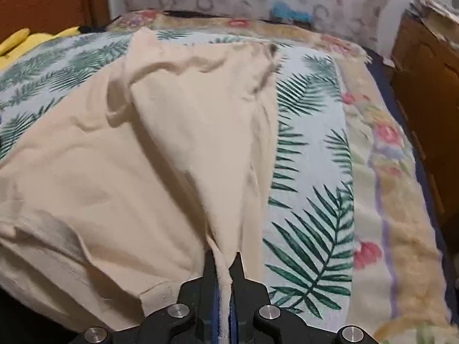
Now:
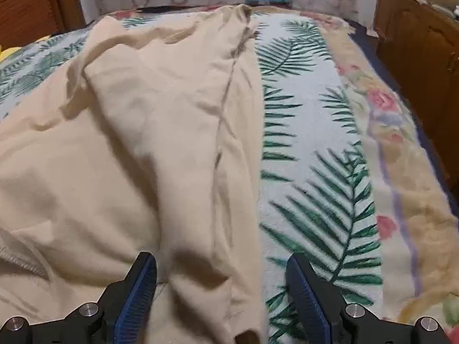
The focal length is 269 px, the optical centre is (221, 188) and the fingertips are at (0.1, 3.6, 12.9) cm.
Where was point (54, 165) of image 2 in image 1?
[98, 165]
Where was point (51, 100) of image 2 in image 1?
[93, 105]
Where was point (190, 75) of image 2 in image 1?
[221, 108]
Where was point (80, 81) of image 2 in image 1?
[127, 98]
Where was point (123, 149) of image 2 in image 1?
[164, 163]
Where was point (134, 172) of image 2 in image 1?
[171, 184]
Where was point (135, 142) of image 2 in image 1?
[175, 159]
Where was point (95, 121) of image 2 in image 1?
[136, 133]
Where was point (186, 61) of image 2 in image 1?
[217, 93]
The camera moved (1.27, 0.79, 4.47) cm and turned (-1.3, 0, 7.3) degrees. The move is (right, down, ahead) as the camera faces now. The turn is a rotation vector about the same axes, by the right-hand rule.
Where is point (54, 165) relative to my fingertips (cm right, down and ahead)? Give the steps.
In image 1: (98, 165)
Lens distortion: too large to triangulate
Depth ≈ 14.1 cm
Right of the camera ≈ -10.2 cm
Down from the camera ≈ -1.5 cm
From the fingertips = (right, down, depth) - fingertips = (-10.2, -1.5, 14.1) - (0.1, 3.6, 12.9) = (-10.3, -5.1, 1.2) cm
Would the fingertips close on that exact spot? no
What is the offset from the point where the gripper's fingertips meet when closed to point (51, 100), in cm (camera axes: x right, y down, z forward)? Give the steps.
In image 1: (93, 105)
Lens distortion: too large to triangulate
Depth ≈ 22.8 cm
Right of the camera ≈ -17.7 cm
Down from the camera ≈ -9.2 cm
From the fingertips = (right, down, depth) - fingertips = (-17.7, -9.2, 22.8) - (0.1, 3.6, 12.9) = (-17.8, -12.8, 9.9) cm
Would the fingertips close on that exact spot? no
